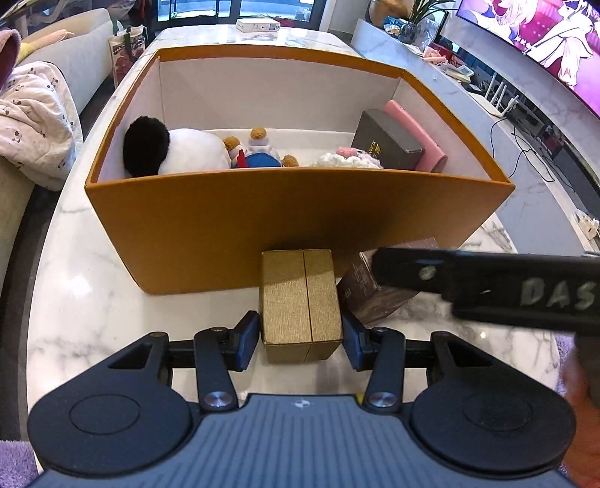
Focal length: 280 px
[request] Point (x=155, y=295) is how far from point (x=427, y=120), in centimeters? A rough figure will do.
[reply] 32
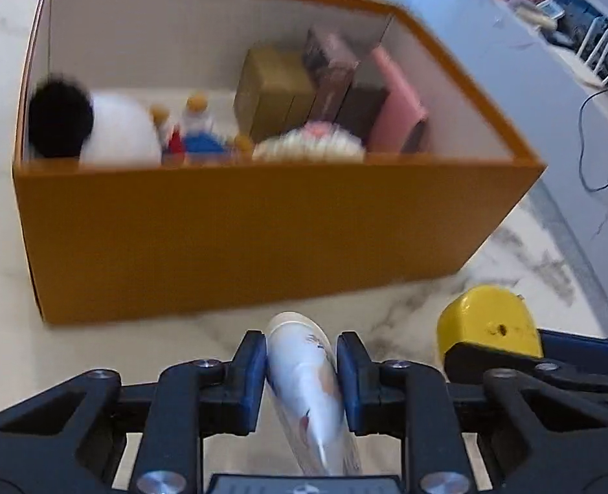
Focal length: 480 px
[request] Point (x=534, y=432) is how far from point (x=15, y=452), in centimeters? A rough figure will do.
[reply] 8
